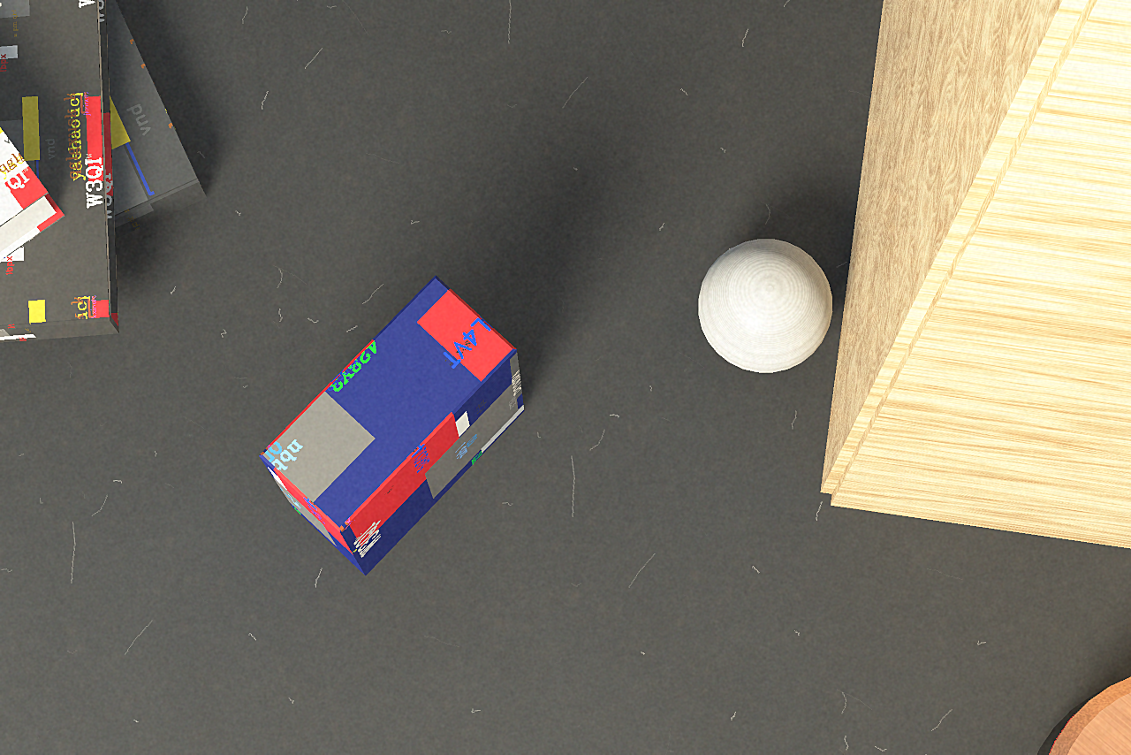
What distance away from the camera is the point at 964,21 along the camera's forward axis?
1.732 feet

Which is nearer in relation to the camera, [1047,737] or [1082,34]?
[1082,34]

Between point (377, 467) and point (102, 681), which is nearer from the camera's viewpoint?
point (377, 467)

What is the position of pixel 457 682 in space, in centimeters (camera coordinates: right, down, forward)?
(-3.2, 9.0, 76.7)

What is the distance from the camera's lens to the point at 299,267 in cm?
79.5

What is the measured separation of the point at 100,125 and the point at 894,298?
0.277 m

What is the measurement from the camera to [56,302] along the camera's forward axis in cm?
75.8

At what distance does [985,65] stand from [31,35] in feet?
1.268

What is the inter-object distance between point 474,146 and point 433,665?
6.34 inches

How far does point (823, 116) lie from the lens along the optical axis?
804 mm

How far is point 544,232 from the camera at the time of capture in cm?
79.6

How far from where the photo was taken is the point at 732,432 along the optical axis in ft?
2.566

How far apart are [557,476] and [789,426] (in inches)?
2.83

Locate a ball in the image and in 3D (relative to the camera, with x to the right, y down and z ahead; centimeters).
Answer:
(765,305), at (5.8, -2.1, 75.0)

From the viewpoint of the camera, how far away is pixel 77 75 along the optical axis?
773 mm

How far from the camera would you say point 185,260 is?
79.6 centimetres

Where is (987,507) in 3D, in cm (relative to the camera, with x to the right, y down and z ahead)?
(12.1, 3.7, 74.5)

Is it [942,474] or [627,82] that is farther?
[627,82]
